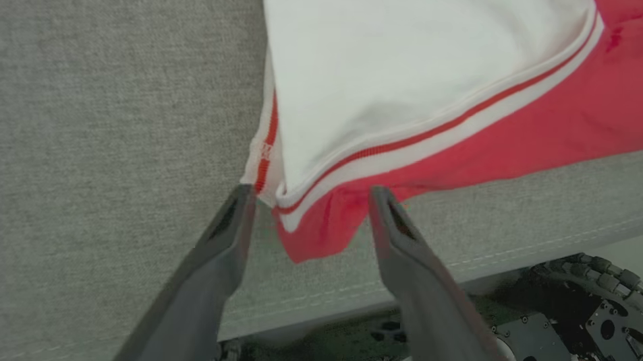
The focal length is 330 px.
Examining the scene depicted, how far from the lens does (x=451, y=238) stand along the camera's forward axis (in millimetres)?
154

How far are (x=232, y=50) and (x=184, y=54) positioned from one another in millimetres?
17

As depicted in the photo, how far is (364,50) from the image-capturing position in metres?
0.118

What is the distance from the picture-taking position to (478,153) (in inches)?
5.45

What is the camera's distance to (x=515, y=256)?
0.552ft

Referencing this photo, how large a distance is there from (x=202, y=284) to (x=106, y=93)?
0.079m

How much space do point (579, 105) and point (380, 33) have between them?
0.101m

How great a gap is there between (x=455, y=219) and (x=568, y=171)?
0.226ft

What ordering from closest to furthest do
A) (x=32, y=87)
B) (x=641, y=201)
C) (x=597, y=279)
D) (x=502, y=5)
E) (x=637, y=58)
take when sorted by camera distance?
(x=32, y=87) → (x=502, y=5) → (x=637, y=58) → (x=641, y=201) → (x=597, y=279)

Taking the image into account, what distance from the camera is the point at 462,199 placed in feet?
0.501

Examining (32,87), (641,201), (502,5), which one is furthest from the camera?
(641,201)

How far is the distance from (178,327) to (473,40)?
13.9cm

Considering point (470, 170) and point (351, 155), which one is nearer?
point (351, 155)

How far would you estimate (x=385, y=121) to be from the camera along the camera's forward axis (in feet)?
0.390

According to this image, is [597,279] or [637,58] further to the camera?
[597,279]

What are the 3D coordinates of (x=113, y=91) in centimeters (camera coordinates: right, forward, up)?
(-7.2, 10.8, 3.1)

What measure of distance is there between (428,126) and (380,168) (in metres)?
0.024

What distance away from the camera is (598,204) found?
0.588 feet

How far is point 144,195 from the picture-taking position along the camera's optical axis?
0.114 m

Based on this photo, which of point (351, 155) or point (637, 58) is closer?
point (351, 155)

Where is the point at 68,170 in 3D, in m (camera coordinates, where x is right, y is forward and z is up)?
(-0.087, 0.107, 0.003)

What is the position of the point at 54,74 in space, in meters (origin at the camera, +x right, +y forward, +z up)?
(-0.089, 0.103, 0.036)

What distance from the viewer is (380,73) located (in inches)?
4.70
